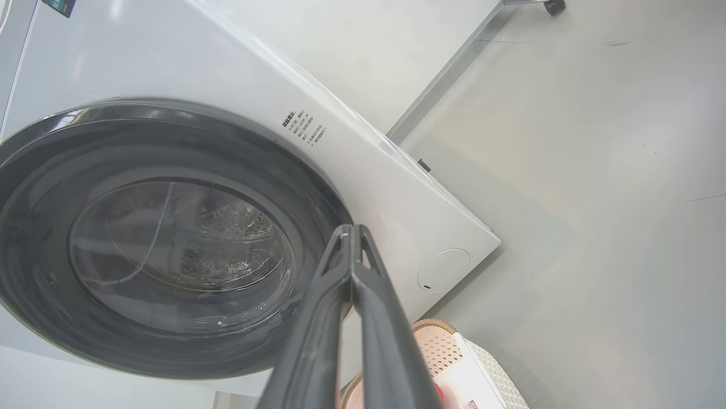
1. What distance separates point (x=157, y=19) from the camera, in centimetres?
About 26.4 cm
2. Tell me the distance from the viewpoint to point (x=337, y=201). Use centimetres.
About 37.9 cm
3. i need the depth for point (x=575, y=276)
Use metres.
About 0.443 m
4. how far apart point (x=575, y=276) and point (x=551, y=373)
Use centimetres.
About 15.8 cm
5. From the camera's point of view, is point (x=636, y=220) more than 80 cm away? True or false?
False
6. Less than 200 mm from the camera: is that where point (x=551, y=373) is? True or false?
False
